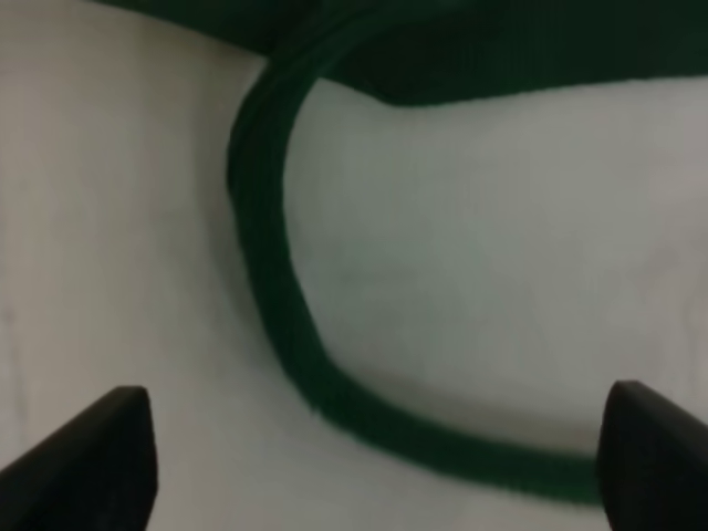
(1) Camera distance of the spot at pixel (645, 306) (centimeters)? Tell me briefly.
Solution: Along the camera's viewing axis, the spot at pixel (645, 306) is 21.6 cm out.
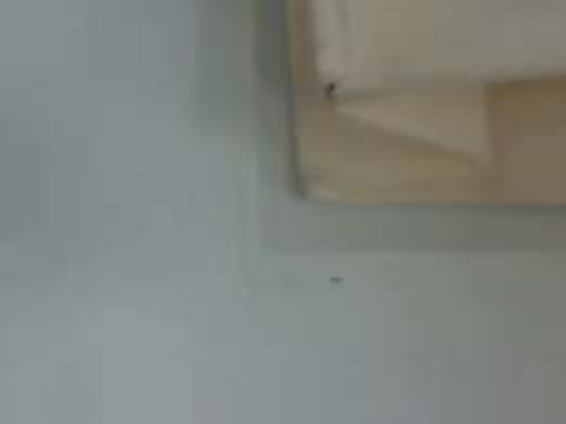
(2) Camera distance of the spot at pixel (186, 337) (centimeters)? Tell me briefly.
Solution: Along the camera's viewing axis, the spot at pixel (186, 337) is 34.7 cm out.
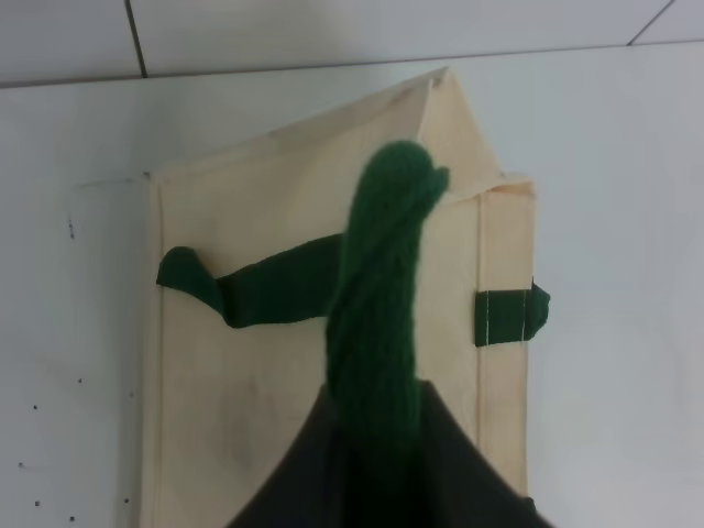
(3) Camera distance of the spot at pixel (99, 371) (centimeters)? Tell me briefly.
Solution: Along the camera's viewing axis, the spot at pixel (99, 371) is 41.6 cm out.
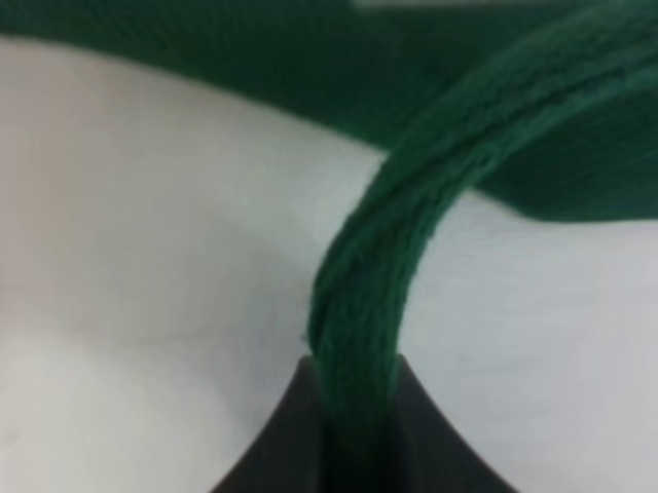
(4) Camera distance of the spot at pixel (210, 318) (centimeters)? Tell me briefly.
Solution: Along the camera's viewing axis, the spot at pixel (210, 318) is 14.2 cm out.
